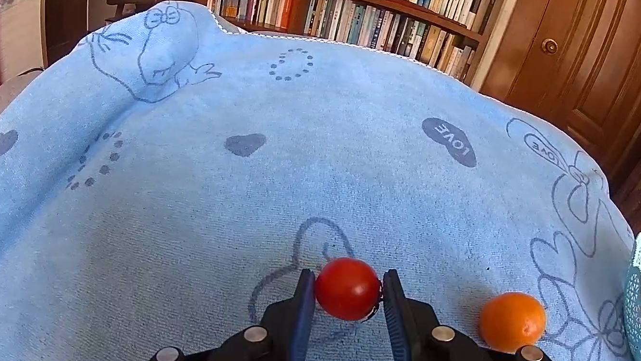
Should a person facing the camera turn right to look at the blue towel at x=157, y=190?
Answer:
yes
Of the orange at x=513, y=320 or the red tomato at x=348, y=288, which one would someone be wrong to call the one on the right in this photo?
Answer:
the red tomato
Of the orange at x=513, y=320 or the red tomato at x=348, y=288, which one would someone be wrong to call the one on the left in this photo?
Answer:
the orange
